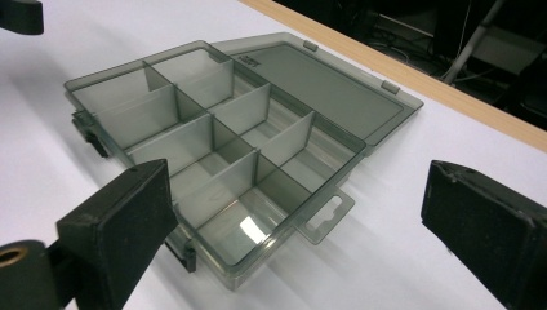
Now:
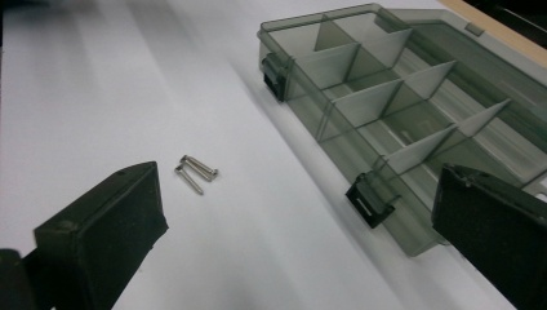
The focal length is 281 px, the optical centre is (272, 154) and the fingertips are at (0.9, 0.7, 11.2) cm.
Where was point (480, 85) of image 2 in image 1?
[293, 102]
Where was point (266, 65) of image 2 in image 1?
[75, 125]
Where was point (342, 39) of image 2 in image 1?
[162, 82]
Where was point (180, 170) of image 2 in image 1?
out of view
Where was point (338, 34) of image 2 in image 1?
[158, 77]
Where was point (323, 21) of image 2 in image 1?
[145, 66]
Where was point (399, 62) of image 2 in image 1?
[236, 90]
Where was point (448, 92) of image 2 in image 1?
[281, 110]
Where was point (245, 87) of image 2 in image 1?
[68, 148]
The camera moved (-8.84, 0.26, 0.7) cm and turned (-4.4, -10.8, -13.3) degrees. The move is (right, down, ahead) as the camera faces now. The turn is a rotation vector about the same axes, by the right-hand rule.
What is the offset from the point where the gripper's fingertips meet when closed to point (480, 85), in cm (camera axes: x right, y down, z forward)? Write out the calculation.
In image 1: (293, 102)
Lens distortion: small
Without the rotation = (293, 102) rotated by (4.4, 10.8, 13.3) degrees = (363, 90)
Parallax in x = 363 - 480 = -117 px
Pixels from centre = 363 - 272 = 91 px
Depth = (focal length * move right - pixels from centre * move ahead) / parallax = (281 * (-8.84) - 91 * 0.7) / (-117) = (-2484.04 - 63.7) / (-117) = -2547.74 / (-117) = 21.8 cm
Right of the camera = (x - centre x) * depth / focal length = (480 - 272) * 21.8 / 281 = 16.1 cm
Down from the camera = (y - centre y) * depth / focal length = (85 - 154) * 21.8 / 281 = -5.4 cm
From the fingertips = (right, down, depth) - fingertips = (16.1, -5.4, 21.8) - (0.9, 0.7, 11.2) = (15.2, -6.1, 10.6) cm
Would the fingertips close on that exact spot? no
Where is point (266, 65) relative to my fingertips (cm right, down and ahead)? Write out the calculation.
In image 1: (75, 125)
Lens distortion: small
Without the rotation = (75, 125) rotated by (4.4, 10.8, 13.3) degrees = (156, 72)
Parallax in x = 156 - 266 = -110 px
Pixels from centre = 156 - 272 = -116 px
Depth = (focal length * move right - pixels from centre * move ahead) / parallax = (281 * (-8.84) - (-116) * 0.7) / (-110) = (-2484.04 - (-81.2)) / (-110) = -2402.84 / (-110) = 21.8 cm
Right of the camera = (x - centre x) * depth / focal length = (266 - 272) * 21.8 / 281 = -0.5 cm
Down from the camera = (y - centre y) * depth / focal length = (65 - 154) * 21.8 / 281 = -6.9 cm
From the fingertips = (right, down, depth) - fingertips = (-0.5, -6.9, 21.8) - (0.9, 0.7, 11.2) = (-1.4, -7.6, 10.6) cm
Would the fingertips close on that exact spot? no
